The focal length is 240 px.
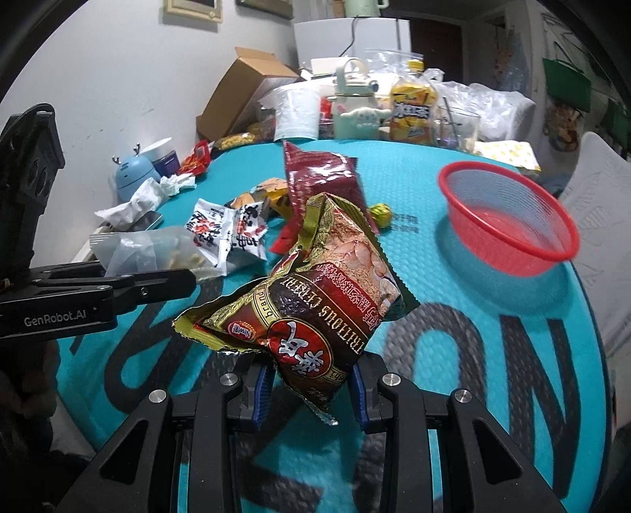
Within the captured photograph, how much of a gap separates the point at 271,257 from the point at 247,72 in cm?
46.5

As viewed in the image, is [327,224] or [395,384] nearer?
[395,384]

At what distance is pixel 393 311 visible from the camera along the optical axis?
110mm

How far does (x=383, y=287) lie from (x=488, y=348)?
125mm

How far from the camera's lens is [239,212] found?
23.0 cm

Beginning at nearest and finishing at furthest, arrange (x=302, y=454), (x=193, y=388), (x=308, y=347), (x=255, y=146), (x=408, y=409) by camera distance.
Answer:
1. (x=408, y=409)
2. (x=308, y=347)
3. (x=302, y=454)
4. (x=193, y=388)
5. (x=255, y=146)

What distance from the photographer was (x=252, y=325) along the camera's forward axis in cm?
8.3

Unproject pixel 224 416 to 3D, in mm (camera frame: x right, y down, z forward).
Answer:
(-26, 45, 61)

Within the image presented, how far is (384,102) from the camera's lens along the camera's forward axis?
0.382m

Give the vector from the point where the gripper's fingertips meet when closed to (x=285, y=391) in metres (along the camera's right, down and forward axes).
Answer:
(-0.017, 0.043, 0.016)

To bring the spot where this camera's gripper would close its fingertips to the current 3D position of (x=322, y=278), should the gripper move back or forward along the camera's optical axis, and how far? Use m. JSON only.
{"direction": "back", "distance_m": 0.036}

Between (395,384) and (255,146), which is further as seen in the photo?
(255,146)

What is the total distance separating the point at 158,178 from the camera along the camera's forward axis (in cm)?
37.2

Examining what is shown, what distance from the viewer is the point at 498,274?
0.189 metres

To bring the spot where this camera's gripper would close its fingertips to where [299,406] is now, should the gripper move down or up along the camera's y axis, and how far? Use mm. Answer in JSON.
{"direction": "down", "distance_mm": 50}

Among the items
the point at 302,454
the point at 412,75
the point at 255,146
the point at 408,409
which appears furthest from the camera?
the point at 255,146

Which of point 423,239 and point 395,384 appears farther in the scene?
point 423,239

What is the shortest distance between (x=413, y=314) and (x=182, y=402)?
166 mm

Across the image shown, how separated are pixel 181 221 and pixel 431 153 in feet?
1.395

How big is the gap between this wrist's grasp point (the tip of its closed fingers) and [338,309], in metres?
0.046

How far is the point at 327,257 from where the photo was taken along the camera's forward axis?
10.2 centimetres

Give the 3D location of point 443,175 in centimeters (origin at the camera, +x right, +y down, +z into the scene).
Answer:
(14.2, -10.0, 21.7)

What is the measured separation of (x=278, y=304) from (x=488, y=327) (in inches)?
6.84

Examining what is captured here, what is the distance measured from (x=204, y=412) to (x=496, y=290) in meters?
0.237

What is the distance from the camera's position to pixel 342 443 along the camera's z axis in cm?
11.7

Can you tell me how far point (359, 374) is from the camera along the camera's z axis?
0.274 feet

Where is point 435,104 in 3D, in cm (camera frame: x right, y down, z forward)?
(22.8, -30.0, 32.4)
